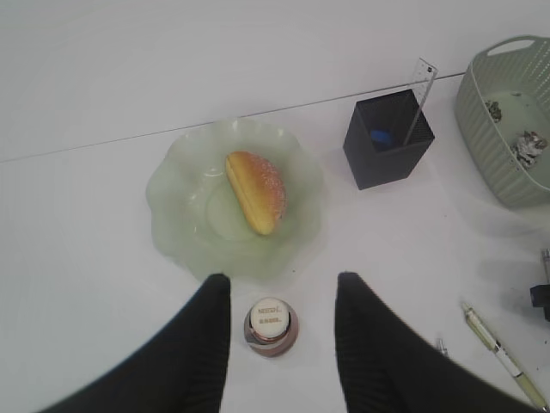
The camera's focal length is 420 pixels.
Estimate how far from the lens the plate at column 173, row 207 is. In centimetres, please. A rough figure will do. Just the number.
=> 53
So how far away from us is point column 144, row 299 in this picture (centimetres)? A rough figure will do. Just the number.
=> 52
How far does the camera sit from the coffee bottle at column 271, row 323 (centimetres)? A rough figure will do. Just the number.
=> 35
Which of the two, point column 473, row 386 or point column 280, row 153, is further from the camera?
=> point column 280, row 153
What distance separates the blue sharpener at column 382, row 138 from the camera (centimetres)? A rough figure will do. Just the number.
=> 55
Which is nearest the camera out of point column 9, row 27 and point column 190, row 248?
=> point column 190, row 248
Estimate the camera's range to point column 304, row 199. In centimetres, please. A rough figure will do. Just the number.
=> 53
